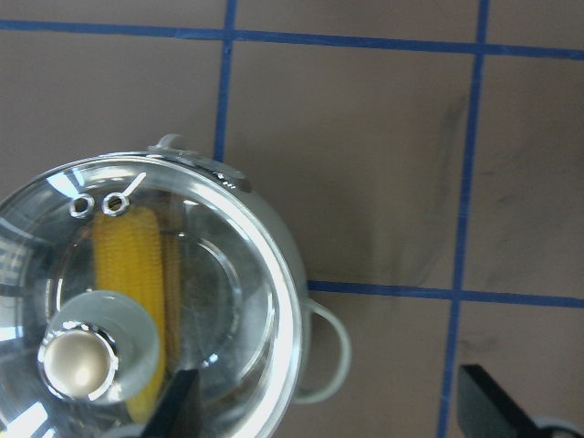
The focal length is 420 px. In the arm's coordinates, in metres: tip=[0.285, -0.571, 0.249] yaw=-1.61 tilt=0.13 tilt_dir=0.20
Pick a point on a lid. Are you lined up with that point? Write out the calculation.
Lid: at (142, 276)
Spot straight below the gripper: (316, 288)
Error right in the image ~ -0.130 m
Error up in the image ~ 0.023 m
Image right, in the arm's axes = (cos(yaw), sin(yaw)) = (cos(-1.61), sin(-1.61)) = (-0.039, -0.999)
Image up, in the arm's axes = (-sin(yaw), cos(yaw)) = (0.999, -0.039)
Move = error right * image right + error up * image up = -0.130 * (-0.039, -0.999) + 0.023 * (0.999, -0.039) = (0.028, 0.129) m
New position = tip + move = (0.285, -0.571) + (0.028, 0.129) = (0.313, -0.442) m
Length of the move = sqrt(0.028**2 + 0.129**2) = 0.132 m
Lined up (within 0.02 m)? 0.132 >= 0.02, so no
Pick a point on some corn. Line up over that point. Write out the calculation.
Corn: at (126, 239)
Spot straight below the gripper: (316, 288)
Error right in the image ~ -0.141 m
Error up in the image ~ 0.051 m
Image right, in the arm's axes = (cos(yaw), sin(yaw)) = (cos(-1.61), sin(-1.61)) = (-0.039, -0.999)
Image up, in the arm's axes = (-sin(yaw), cos(yaw)) = (0.999, -0.039)
Move = error right * image right + error up * image up = -0.141 * (-0.039, -0.999) + 0.051 * (0.999, -0.039) = (0.056, 0.139) m
New position = tip + move = (0.285, -0.571) + (0.056, 0.139) = (0.341, -0.432) m
Length of the move = sqrt(0.056**2 + 0.139**2) = 0.150 m
Lined up already (within 0.02 m)? 0.150 >= 0.02, so no
